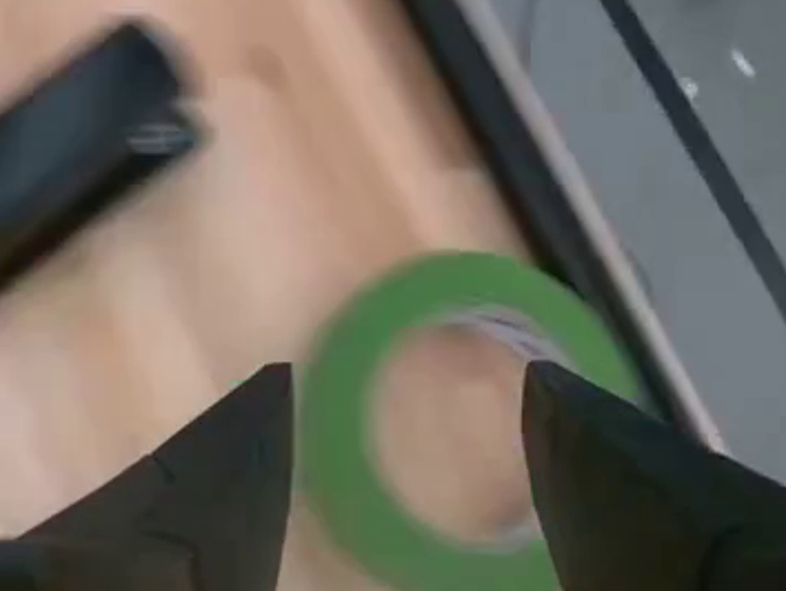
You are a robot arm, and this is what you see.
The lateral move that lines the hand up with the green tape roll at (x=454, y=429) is 29 millimetres right.
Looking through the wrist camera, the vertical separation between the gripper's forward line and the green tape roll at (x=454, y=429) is 91 millimetres down.
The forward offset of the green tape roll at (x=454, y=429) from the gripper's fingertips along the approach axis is 130 millimetres.
